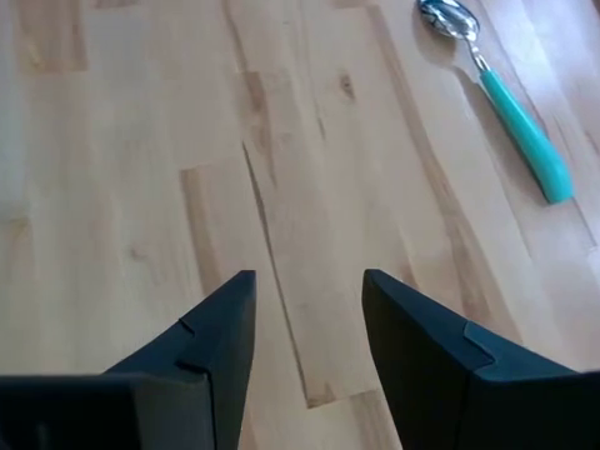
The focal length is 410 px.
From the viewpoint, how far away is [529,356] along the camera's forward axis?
6.6 centimetres

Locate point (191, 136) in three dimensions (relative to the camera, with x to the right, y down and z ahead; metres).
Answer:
(-0.070, -0.057, 0.259)

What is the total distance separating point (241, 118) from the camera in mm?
270

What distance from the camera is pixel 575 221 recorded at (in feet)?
0.986

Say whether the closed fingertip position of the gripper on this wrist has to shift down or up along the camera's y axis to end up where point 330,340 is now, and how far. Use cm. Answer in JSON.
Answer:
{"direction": "down", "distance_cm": 4.9}

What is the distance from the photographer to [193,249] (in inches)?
9.41

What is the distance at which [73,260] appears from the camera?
223 millimetres

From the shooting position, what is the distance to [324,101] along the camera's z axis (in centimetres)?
28.6

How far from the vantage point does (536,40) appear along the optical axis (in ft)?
1.131

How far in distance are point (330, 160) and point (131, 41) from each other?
156 millimetres

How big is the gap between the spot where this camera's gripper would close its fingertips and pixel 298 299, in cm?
13.7

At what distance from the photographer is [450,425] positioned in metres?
0.067

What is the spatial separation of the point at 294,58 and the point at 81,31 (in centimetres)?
14.5

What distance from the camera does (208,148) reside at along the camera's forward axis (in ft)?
0.850

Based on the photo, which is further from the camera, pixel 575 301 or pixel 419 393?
pixel 575 301

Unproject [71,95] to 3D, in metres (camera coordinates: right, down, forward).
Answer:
(-0.145, -0.082, 0.250)

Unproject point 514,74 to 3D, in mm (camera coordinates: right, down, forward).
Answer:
(170, -119, 329)

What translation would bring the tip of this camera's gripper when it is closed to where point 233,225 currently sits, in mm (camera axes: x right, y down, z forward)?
(-46, -18, 139)

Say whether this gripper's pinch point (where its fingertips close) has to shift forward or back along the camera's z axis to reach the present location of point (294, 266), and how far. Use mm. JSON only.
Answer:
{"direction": "forward", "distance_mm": 139}

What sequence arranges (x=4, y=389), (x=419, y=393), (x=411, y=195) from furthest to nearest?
(x=411, y=195) → (x=419, y=393) → (x=4, y=389)

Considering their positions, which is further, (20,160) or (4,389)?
(20,160)

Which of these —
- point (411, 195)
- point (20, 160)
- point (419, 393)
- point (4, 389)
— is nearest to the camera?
point (4, 389)

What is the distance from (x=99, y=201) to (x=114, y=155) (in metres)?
0.031

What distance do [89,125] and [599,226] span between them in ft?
1.176

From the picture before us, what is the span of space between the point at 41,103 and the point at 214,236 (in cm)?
13.7
